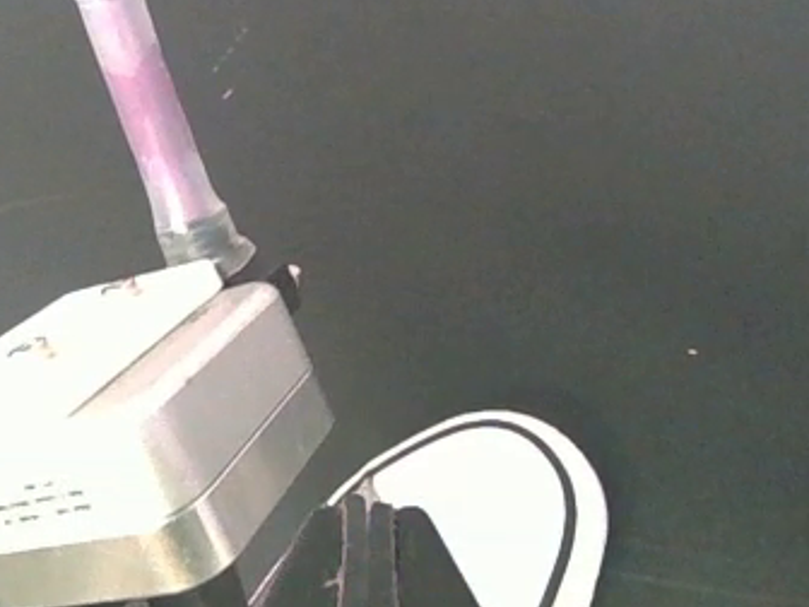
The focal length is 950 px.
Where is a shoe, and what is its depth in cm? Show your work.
Position in the image: (514, 502)
Opposite edges: (415, 438), (590, 603)
Span in pixels = √((590 - 415)² + (603 - 438)²) = 241 px
True span ≈ 7.4 cm
Distance from the camera = focal length × true span / span in pixels = 950 × 7.4 / 241 = 29.2 cm
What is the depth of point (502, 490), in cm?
29.1
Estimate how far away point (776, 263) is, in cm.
33.7
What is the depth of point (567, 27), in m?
0.423
